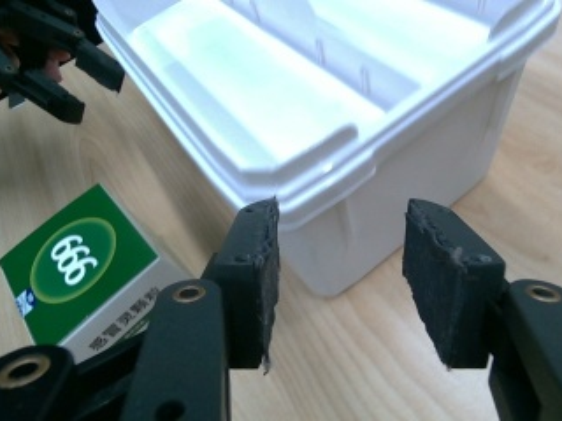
- Quick one: depth of the spot at (485, 165)?
- approximately 24.8 cm
- What's the as-the-crow-flies distance from the spot at (304, 158) to the spot at (27, 49)?
- approximately 29.0 cm
- does the spot at (424, 104) sit further than 8 cm away from the lens
- yes
- whats closer to the camera the spot at (150, 271) or the spot at (92, 76)
- the spot at (150, 271)
